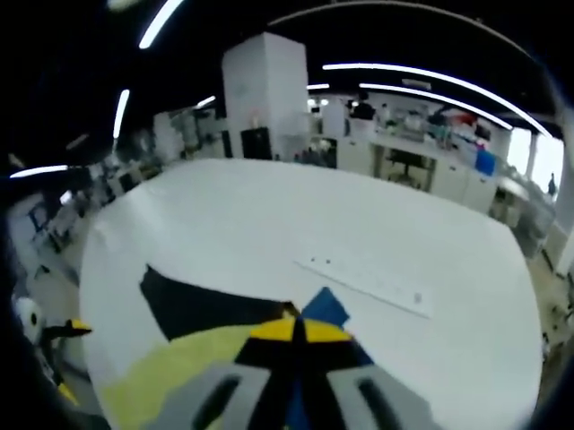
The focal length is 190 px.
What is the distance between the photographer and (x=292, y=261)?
15.90 inches

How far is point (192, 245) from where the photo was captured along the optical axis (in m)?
0.462

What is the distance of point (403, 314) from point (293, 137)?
2.828 m

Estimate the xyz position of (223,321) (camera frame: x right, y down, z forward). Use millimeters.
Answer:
(-121, 156, 282)

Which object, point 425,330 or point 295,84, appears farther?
point 295,84

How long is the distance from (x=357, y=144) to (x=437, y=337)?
211.7 cm

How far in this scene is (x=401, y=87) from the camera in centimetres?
340.2

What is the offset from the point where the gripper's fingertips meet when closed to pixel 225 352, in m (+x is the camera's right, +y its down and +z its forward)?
(-0.113, 0.125, 0.096)

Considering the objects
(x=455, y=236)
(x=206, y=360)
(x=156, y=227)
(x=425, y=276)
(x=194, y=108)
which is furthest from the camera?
(x=194, y=108)

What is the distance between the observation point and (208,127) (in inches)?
163.93

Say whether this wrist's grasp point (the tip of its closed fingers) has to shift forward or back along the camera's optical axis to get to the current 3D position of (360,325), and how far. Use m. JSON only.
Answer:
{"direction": "forward", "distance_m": 0.142}

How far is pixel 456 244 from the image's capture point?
0.396 m

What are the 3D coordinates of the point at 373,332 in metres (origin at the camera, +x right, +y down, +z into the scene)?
(0.128, 0.166, 0.254)

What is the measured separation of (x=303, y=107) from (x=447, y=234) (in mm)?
3061

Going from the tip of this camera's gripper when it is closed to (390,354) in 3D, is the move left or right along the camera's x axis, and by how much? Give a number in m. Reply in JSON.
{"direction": "right", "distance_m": 0.137}

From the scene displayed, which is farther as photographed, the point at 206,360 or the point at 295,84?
the point at 295,84

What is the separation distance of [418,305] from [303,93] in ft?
11.006

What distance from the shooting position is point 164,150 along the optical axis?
4.016 metres

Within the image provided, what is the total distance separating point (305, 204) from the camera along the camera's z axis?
1.985 feet

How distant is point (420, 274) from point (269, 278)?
32.4cm

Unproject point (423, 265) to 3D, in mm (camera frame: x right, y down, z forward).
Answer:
(296, 81, 354)

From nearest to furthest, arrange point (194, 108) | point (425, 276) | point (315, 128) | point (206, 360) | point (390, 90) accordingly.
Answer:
point (206, 360) → point (425, 276) → point (315, 128) → point (390, 90) → point (194, 108)

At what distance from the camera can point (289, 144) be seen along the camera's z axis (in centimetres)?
272.9

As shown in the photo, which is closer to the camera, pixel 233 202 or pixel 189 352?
pixel 189 352

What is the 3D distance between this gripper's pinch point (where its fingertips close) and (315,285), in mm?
227

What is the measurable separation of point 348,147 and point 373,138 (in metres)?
0.325

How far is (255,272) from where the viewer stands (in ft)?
1.250
